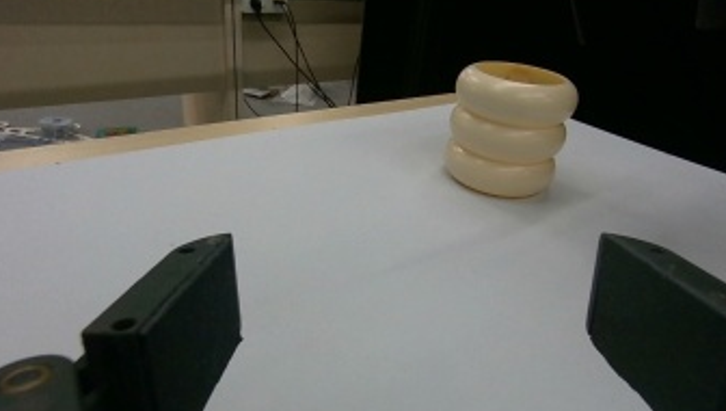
Input: Which of the spot at pixel 444,362 and the holder near 513,130 is at the front, depth-wise?
Output: spot at pixel 444,362
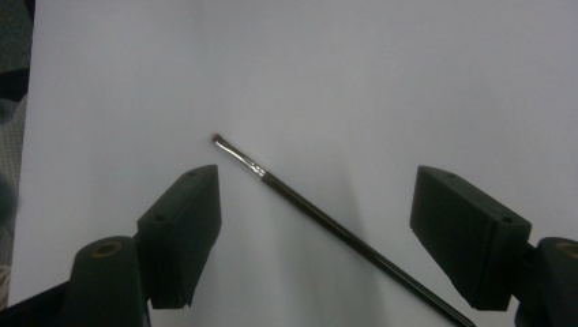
Input: Which of the spot at pixel 183,215 and the spot at pixel 256,61 is at the front, depth-wise?
Output: spot at pixel 183,215
